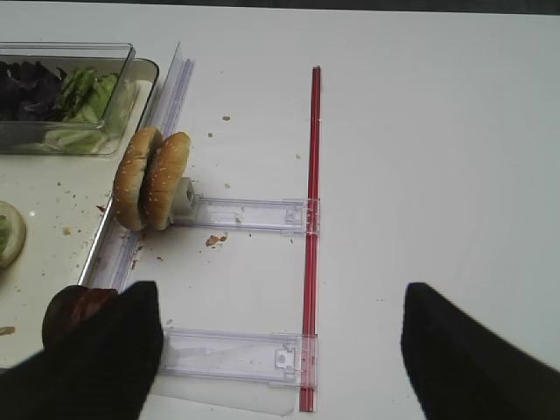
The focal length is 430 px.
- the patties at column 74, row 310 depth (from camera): 28 cm
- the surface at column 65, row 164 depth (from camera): 45 cm
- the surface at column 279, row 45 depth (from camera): 58 cm
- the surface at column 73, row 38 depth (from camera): 59 cm
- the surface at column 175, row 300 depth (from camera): 36 cm
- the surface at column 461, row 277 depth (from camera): 37 cm
